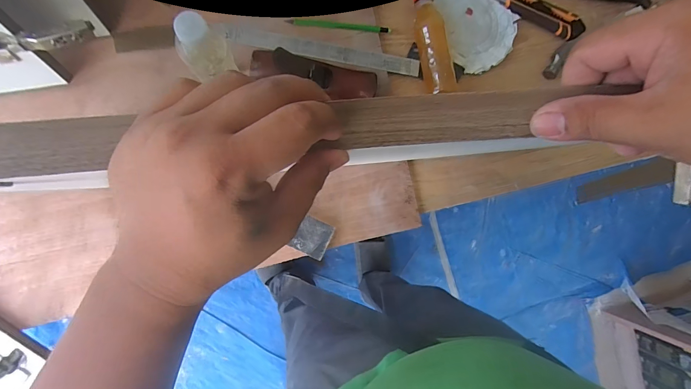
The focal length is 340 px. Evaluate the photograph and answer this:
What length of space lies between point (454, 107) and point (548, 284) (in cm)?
137.6

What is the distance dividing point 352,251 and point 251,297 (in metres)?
0.380

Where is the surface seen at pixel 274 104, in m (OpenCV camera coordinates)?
(-0.034, -0.043, 0.163)

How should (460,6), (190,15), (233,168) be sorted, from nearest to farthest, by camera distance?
(233,168), (190,15), (460,6)

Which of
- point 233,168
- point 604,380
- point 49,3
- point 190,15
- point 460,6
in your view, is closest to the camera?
point 233,168

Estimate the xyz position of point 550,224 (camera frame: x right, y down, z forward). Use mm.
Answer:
(787, 116, 1304)

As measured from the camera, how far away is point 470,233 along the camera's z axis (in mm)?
1260

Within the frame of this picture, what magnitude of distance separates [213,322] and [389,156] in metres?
0.852

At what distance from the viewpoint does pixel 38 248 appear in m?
0.491

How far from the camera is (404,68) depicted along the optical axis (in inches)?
22.43

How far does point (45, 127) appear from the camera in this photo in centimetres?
17.9

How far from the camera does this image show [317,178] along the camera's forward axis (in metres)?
0.198

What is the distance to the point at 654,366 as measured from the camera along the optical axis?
1180 mm

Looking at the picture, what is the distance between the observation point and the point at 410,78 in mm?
579

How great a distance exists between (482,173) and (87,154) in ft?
1.845

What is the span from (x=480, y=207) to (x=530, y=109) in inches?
44.40

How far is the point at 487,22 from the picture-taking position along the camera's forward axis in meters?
0.586

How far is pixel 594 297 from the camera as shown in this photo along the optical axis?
133.5 cm

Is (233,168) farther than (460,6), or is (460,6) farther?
(460,6)

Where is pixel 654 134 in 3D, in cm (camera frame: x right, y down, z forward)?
(14.4, -2.8, 15.9)

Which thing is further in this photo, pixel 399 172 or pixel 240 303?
pixel 240 303

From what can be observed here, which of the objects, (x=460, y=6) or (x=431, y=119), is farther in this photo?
(x=460, y=6)

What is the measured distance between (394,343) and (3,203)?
59.0cm
